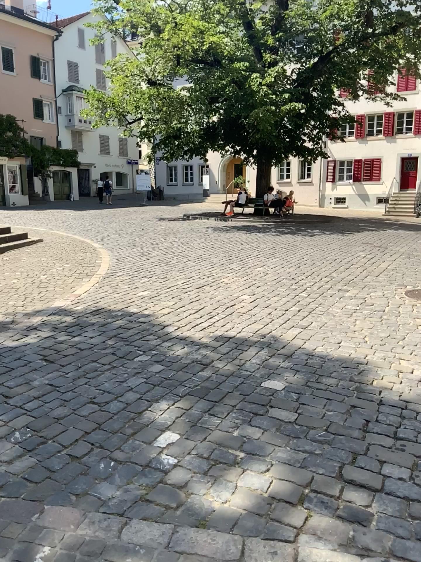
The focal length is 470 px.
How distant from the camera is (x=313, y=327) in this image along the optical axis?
475cm

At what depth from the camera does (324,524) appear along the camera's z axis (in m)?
2.08

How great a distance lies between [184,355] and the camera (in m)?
4.05

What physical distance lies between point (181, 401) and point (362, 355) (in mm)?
1705

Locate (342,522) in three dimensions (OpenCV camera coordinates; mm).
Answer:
(586, 1089, 2096)

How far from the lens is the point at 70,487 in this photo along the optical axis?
234 cm

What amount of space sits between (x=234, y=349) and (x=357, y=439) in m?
1.61

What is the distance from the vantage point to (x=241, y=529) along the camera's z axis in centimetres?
204

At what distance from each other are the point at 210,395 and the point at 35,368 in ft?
4.90

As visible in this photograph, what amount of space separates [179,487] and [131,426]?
2.28ft

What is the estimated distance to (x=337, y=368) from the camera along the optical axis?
3752 mm

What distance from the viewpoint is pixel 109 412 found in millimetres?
3082

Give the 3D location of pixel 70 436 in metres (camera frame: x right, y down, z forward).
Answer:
(-0.84, 0.94, 2.80)

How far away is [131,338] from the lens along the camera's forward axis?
177 inches

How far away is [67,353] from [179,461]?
6.36 ft

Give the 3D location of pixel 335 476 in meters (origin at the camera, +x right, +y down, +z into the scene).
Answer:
(0.64, 1.01, 2.41)

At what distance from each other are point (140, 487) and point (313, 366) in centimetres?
192

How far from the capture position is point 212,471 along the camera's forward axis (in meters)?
2.44
